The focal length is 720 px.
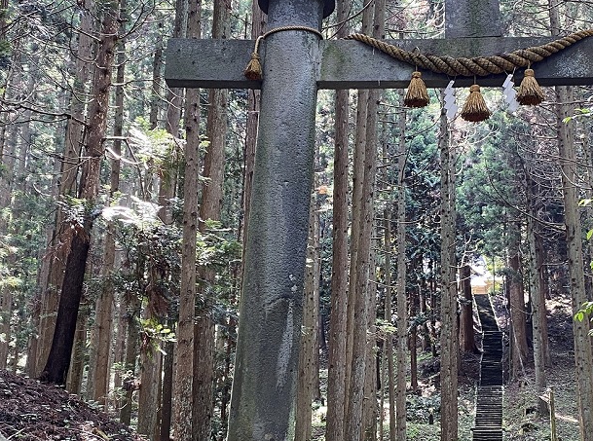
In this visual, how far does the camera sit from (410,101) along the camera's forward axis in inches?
228

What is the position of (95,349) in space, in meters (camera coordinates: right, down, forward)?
(-4.40, 2.90, 16.36)

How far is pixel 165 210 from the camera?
1741 cm

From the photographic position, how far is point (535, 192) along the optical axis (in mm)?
25998

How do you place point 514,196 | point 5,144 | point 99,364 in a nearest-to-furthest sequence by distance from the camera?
point 99,364 < point 514,196 < point 5,144

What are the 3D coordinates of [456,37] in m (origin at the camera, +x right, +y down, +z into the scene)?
(1.36, -1.55, 6.10)

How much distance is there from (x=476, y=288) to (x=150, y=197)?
25850mm

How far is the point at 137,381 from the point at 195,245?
8583 millimetres

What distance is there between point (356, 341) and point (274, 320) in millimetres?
5973

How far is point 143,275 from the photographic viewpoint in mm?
12126

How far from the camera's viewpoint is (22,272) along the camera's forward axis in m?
24.3

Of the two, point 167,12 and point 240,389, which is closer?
point 240,389

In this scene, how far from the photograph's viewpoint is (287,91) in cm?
587

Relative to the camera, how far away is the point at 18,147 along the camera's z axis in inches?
1195

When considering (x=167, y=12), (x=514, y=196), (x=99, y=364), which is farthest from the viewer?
(x=514, y=196)

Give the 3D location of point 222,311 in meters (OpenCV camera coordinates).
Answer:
(-1.22, 1.54, 12.24)

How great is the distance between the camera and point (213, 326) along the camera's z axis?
12827mm

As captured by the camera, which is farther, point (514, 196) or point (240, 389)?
point (514, 196)

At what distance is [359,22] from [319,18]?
957 centimetres

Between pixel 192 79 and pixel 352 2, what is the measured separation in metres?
7.90

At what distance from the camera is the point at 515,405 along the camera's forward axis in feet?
83.8

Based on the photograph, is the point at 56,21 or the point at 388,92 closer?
the point at 56,21

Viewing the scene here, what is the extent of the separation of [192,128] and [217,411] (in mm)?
10862
